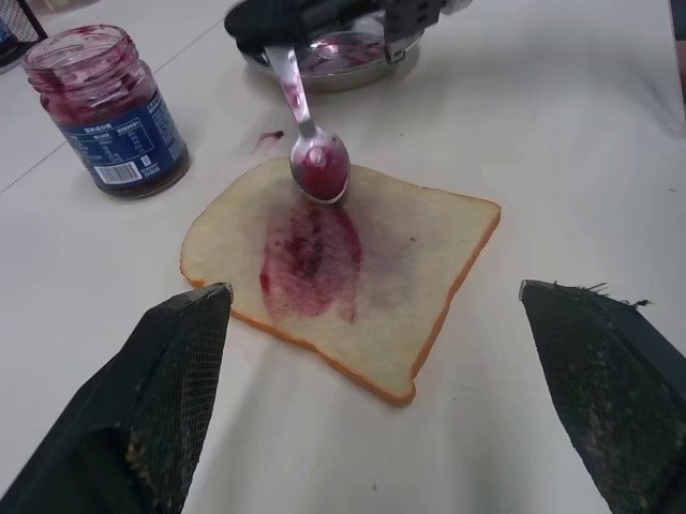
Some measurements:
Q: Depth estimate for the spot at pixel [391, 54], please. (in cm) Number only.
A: 26.8
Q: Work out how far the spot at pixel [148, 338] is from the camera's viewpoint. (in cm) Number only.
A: 6.8
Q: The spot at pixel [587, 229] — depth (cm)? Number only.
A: 19.7
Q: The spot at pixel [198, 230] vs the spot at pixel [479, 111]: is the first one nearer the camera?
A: Yes.
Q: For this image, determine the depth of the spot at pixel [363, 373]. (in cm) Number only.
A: 15.6
